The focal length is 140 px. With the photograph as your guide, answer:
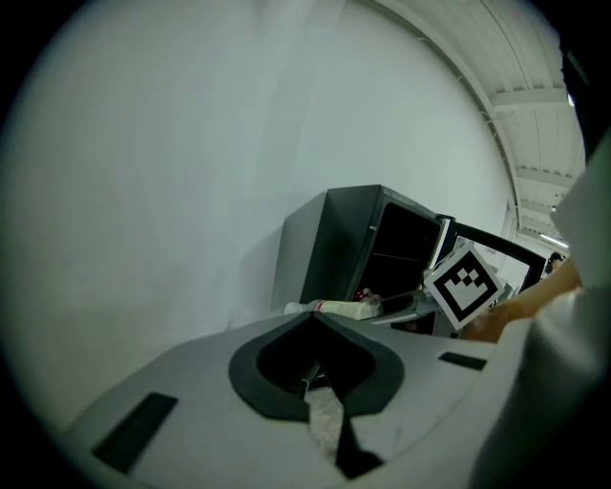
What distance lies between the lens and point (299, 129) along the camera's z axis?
48.8 cm

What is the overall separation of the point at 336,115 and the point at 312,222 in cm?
52.8

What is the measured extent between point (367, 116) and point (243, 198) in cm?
71.9

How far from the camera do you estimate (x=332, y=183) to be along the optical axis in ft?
2.108

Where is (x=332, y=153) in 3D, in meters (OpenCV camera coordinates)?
(0.108, -0.410, 0.595)

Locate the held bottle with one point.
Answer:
[334,308]

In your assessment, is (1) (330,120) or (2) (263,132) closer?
(2) (263,132)

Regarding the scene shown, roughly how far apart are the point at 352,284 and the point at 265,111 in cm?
67.5

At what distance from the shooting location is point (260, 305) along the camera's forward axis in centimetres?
66.3

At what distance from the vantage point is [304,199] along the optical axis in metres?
0.634

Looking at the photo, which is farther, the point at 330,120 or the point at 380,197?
the point at 330,120

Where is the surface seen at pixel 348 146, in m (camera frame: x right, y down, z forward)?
(0.189, -0.458, 0.600)

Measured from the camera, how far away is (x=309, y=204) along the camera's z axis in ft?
2.129

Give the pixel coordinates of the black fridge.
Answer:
(382, 243)

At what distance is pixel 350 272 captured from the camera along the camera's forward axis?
1.294 ft

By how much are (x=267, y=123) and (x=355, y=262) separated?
583 mm

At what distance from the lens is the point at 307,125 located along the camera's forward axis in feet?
1.726

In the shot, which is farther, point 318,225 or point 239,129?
point 318,225

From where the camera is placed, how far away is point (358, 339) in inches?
2.61
